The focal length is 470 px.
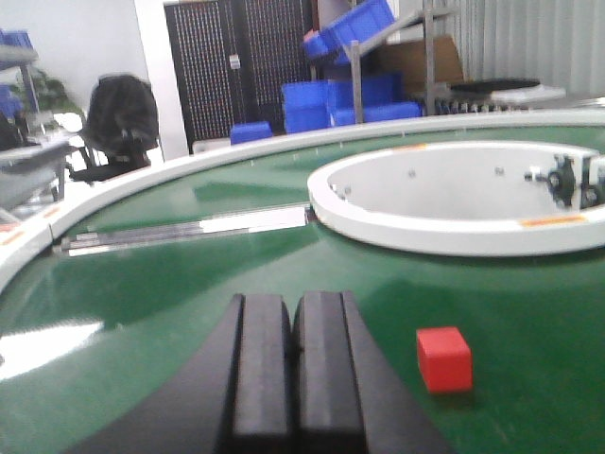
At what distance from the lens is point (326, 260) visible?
661 millimetres

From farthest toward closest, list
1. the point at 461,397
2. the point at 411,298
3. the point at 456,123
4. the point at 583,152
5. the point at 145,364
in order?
1. the point at 456,123
2. the point at 583,152
3. the point at 411,298
4. the point at 145,364
5. the point at 461,397

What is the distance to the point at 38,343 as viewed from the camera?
52.9 cm

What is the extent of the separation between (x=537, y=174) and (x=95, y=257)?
2.970 ft

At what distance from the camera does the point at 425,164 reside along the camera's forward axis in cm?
118.2

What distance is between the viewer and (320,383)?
86 millimetres

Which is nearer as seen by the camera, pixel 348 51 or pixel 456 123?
pixel 456 123

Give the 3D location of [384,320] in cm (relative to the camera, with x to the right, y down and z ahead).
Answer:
(9.7, 12.1, 49.5)

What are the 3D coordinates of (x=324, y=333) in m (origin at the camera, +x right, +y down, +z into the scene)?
(0.007, 0.028, 0.101)

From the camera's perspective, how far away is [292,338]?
0.334 feet

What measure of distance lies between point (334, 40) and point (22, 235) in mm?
2261

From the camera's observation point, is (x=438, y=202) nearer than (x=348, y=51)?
Yes

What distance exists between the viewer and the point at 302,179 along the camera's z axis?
119.2 cm

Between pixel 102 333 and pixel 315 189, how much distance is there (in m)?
0.48

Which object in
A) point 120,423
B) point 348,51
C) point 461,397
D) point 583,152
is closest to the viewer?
point 120,423

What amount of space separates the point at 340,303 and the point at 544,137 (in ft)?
4.70

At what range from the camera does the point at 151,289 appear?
63.3 cm

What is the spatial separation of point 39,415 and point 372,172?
2.948ft

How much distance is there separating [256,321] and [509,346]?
1.297 ft

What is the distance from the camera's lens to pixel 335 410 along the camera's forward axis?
0.08 m

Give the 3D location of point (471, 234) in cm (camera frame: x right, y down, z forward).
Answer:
(23.0, 3.6, 60.3)

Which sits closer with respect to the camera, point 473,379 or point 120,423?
point 120,423

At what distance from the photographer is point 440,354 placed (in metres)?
0.37
